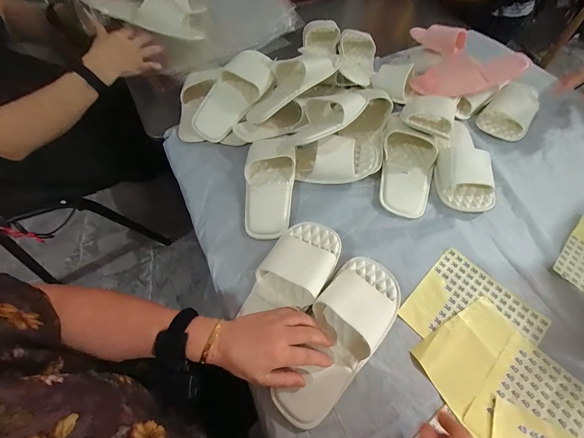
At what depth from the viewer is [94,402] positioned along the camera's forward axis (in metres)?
0.25

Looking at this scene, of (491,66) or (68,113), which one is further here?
(491,66)

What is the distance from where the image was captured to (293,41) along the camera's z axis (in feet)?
2.60

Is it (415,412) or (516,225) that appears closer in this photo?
(415,412)

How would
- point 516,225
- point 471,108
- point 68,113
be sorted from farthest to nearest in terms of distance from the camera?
point 471,108 → point 68,113 → point 516,225

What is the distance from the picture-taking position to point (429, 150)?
0.57m

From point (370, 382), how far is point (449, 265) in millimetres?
228

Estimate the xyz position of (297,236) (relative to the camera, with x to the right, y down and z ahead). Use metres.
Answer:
(0.009, 0.028, 0.441)

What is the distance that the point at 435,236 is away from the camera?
0.48m

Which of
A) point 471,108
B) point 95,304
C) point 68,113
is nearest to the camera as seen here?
point 95,304

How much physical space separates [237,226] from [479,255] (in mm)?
425

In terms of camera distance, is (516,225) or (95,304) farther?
(516,225)

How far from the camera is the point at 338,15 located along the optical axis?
1.16m

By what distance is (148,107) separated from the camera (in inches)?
26.07

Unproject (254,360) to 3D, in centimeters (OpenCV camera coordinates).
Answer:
(-4.6, 17.1, 33.4)

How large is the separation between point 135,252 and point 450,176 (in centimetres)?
118.2

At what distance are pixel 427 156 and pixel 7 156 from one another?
0.83 metres

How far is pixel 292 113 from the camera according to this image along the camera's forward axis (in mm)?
565

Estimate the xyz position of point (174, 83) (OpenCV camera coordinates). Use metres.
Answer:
(-0.294, -0.339, 0.686)

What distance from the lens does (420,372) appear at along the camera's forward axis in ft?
1.23

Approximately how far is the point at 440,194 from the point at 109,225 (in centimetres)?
125.9

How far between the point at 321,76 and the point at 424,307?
47.2 centimetres

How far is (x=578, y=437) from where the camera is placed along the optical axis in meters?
0.34
